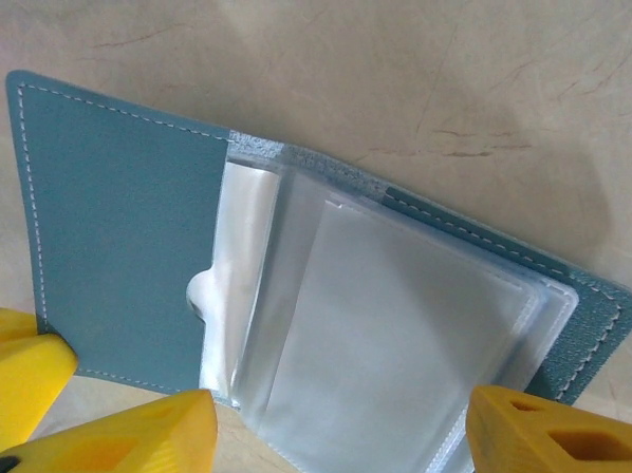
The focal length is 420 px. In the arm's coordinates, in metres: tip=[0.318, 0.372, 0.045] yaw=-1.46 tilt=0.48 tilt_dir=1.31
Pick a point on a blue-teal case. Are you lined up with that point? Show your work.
Blue-teal case: pixel (121, 176)
Where the gripper would land: (374, 365)
Error right in the image ≈ -0.066 m
Error up in the image ≈ 0.050 m
Image right, in the arm's axes = (cos(yaw), sin(yaw)) = (cos(-1.46), sin(-1.46)) = (0.111, -0.994)
Image up, in the arm's axes = (-sin(yaw), cos(yaw)) = (0.994, 0.111)
Move = error right * image right + error up * image up = -0.066 * (0.111, -0.994) + 0.050 * (0.994, 0.111) = (0.042, 0.071) m
New position = tip + move = (0.318, 0.372) + (0.042, 0.071) = (0.360, 0.443) m
Length of the move = sqrt(0.042^2 + 0.071^2) = 0.082 m
Lined up (within 0.02 m)? 0.082 >= 0.02, so no
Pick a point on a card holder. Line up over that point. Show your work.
Card holder: pixel (355, 303)
Where the gripper would land: (374, 365)
Error right in the image ≈ -0.005 m
Error up in the image ≈ 0.018 m
Image right, in the arm's axes = (cos(yaw), sin(yaw)) = (cos(-1.46), sin(-1.46)) = (0.111, -0.994)
Image up, in the arm's axes = (-sin(yaw), cos(yaw)) = (0.994, 0.111)
Move = error right * image right + error up * image up = -0.005 * (0.111, -0.994) + 0.018 * (0.994, 0.111) = (0.017, 0.007) m
New position = tip + move = (0.318, 0.372) + (0.017, 0.007) = (0.335, 0.379) m
Length of the move = sqrt(0.017^2 + 0.007^2) = 0.018 m
Lined up already (within 0.02 m)? 0.018 < 0.02, so yes
